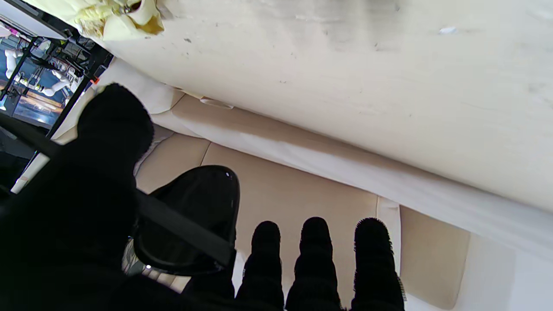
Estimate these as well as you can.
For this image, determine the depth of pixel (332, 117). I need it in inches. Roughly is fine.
Roughly 15 inches.
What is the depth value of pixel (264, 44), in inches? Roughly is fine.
Roughly 11 inches.
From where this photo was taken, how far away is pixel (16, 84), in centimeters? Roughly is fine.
Roughly 260 centimeters.
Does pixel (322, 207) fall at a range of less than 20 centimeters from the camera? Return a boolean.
False
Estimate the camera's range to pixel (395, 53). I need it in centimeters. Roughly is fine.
Roughly 20 centimeters.
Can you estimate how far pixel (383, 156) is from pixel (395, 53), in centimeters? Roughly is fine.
Roughly 26 centimeters.
